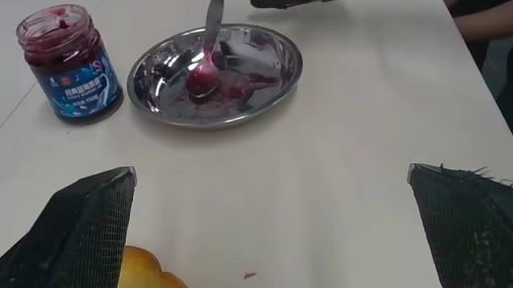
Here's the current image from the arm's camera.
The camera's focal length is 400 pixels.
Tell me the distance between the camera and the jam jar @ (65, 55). 27.9 cm.
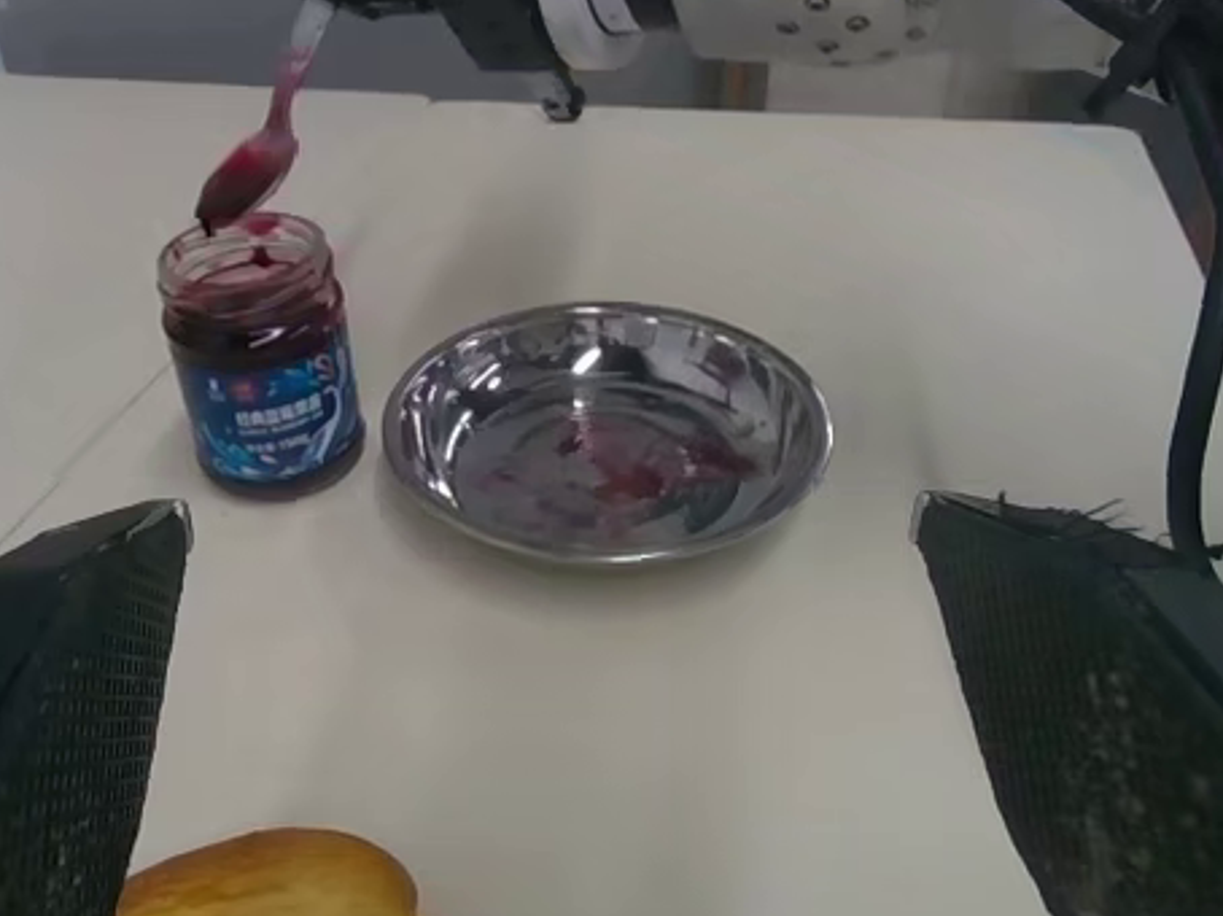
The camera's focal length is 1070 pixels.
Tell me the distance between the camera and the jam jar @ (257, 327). 30.8 cm.
